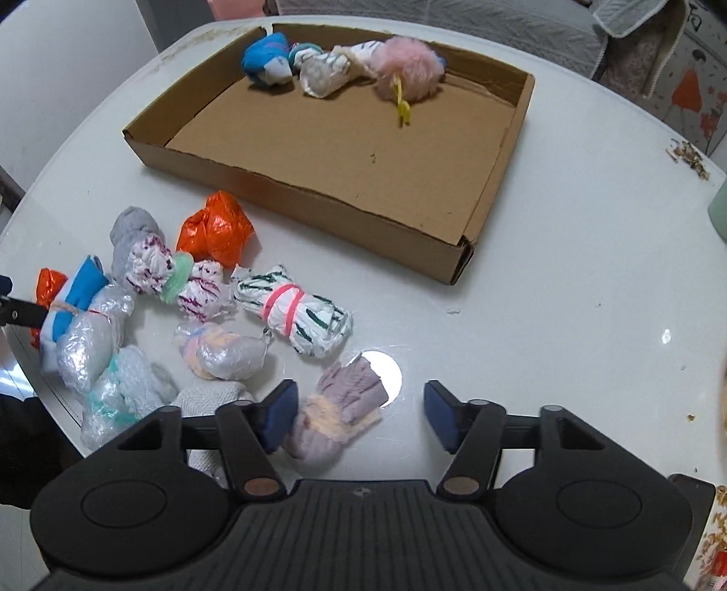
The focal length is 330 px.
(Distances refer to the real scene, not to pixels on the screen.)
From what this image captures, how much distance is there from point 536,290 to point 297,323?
0.465 feet

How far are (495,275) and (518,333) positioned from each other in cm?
3.7

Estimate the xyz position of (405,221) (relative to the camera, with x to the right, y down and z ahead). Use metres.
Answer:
(0.025, -0.052, 0.203)

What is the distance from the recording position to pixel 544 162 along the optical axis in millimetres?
221

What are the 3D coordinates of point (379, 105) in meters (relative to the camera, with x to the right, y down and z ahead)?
(0.012, -0.169, 0.245)

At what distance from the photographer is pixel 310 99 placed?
0.832 ft

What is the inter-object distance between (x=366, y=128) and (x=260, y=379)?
199mm

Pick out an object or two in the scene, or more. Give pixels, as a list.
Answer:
- grey quilted sofa [454, 14]

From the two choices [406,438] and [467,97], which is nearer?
[406,438]

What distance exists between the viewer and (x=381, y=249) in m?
0.19

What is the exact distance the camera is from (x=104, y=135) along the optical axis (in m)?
0.28

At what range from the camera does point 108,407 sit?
0.436 ft

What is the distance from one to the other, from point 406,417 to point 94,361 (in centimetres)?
17.7

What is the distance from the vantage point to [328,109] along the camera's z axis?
0.25 metres

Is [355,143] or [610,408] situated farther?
[355,143]

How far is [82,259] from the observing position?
0.698ft

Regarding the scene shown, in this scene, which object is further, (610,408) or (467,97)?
(467,97)

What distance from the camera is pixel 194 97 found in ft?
0.79
